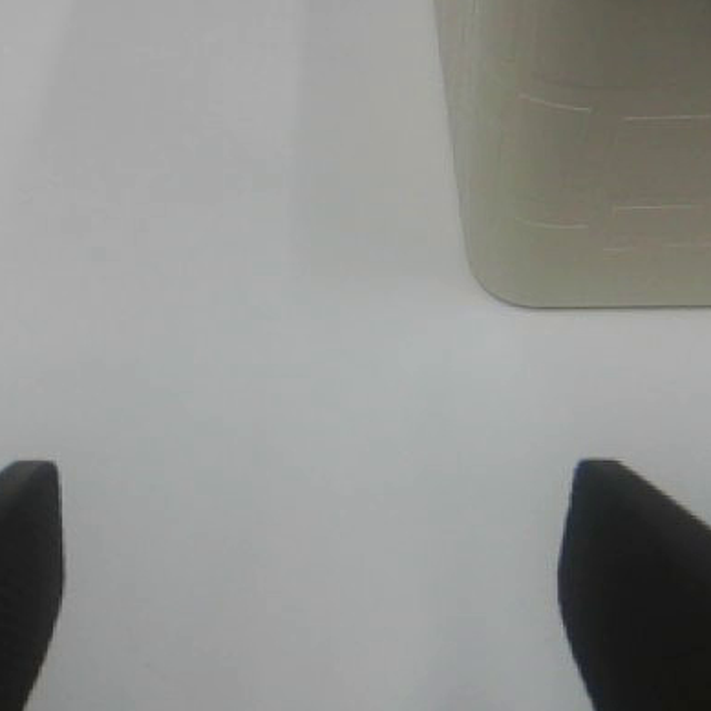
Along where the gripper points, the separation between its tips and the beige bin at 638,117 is 8 inches.
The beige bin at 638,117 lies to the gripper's right.
